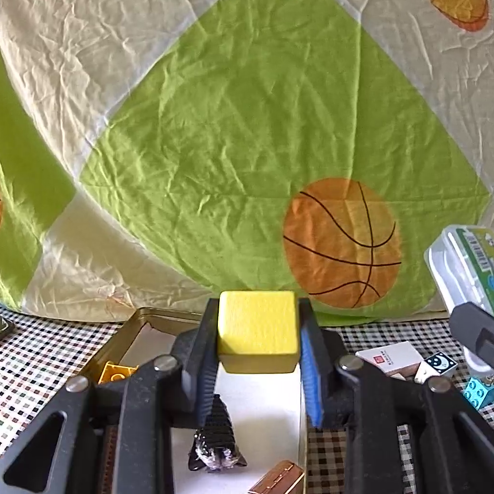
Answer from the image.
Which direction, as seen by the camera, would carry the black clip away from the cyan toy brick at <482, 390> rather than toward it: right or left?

Left

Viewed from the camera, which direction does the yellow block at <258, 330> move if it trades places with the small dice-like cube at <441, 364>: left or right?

Right

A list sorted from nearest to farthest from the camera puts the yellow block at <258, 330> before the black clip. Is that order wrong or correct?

Correct

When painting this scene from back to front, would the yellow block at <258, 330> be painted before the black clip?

No

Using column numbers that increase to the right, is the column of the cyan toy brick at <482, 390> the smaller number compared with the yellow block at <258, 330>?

No

